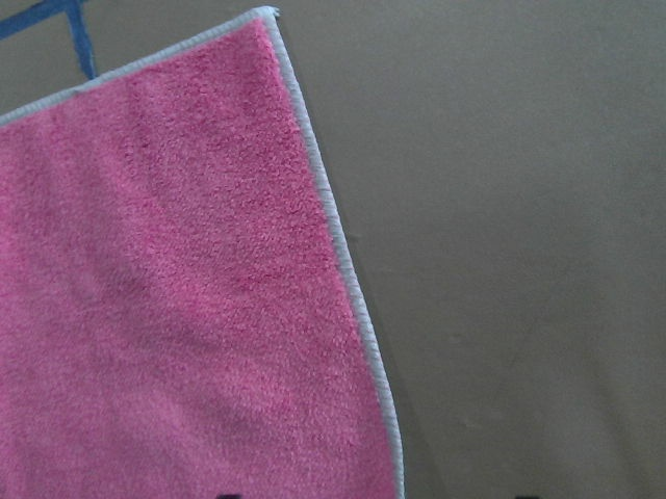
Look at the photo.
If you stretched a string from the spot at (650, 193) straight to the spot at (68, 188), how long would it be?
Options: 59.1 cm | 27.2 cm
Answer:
27.2 cm
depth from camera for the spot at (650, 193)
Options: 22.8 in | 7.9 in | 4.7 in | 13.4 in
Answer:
7.9 in
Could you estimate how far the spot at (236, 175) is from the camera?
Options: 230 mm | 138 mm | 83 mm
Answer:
230 mm
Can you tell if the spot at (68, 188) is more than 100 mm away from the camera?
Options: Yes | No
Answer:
Yes
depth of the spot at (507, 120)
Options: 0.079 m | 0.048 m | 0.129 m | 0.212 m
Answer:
0.212 m
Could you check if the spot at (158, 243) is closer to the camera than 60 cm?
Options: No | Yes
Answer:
Yes
